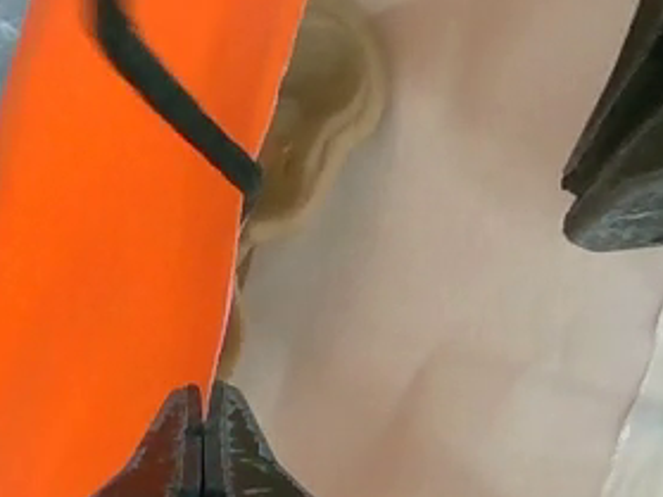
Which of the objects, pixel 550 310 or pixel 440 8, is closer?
pixel 550 310

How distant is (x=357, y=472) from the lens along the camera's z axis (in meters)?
0.349

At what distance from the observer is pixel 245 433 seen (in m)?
0.123

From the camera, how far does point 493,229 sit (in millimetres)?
337

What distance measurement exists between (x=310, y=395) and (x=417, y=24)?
0.145 metres

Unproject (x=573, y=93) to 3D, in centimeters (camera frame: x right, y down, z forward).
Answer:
(7.8, -5.0, 31.9)

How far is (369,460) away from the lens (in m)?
0.347

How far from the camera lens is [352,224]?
0.368m

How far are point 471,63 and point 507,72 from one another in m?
0.015

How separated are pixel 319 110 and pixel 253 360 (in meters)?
0.102

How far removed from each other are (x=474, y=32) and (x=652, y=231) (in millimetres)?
169

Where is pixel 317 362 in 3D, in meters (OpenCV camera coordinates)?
(-0.006, 0.045, 0.366)

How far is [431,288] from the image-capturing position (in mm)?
347

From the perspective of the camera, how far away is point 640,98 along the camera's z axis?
182mm

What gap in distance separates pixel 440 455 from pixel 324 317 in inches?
2.78

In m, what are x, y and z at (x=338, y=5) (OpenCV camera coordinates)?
(0.002, -0.091, 0.357)

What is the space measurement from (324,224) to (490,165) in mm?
71

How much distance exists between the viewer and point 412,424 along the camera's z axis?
0.341 meters

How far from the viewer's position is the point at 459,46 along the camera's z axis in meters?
0.343
